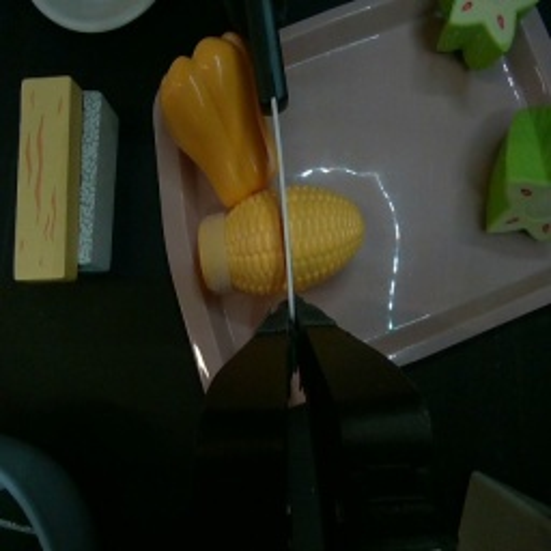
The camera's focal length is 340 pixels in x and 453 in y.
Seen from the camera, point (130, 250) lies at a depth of seven inches.
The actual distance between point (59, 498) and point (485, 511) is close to seven inches.
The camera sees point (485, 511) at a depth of six inches.
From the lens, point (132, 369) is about seven inches away.
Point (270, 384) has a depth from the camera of three inches.
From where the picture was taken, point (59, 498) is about five inches away.
